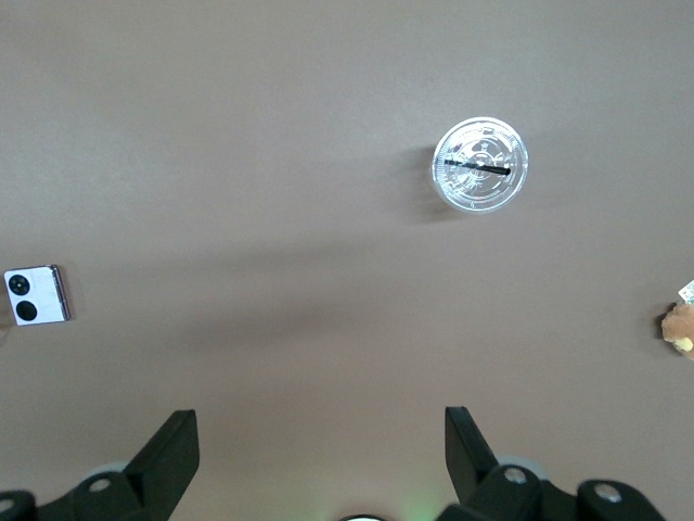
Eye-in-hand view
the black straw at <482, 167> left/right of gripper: right
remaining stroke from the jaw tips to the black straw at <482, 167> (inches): 11.0
